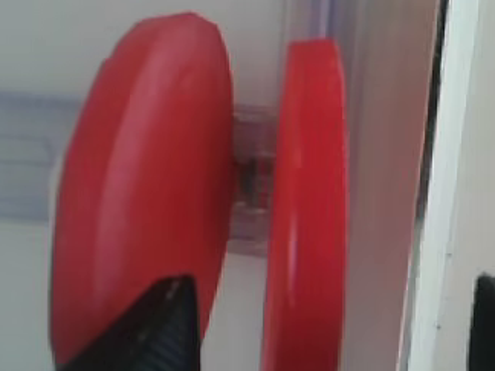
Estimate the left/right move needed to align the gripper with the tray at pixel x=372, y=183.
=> 1.1 cm to the right
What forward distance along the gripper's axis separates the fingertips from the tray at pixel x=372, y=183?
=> Approximately 6.7 cm
